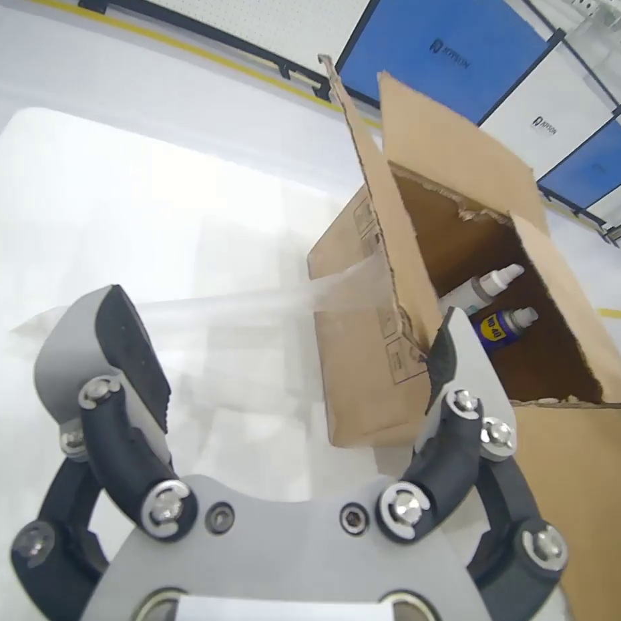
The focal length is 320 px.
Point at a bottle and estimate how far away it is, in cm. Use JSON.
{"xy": [498, 329], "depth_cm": 38.3}
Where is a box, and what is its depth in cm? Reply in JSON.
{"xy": [448, 204], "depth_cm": 35.3}
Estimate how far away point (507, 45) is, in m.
2.15
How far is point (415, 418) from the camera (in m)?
0.23
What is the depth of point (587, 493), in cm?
19.0
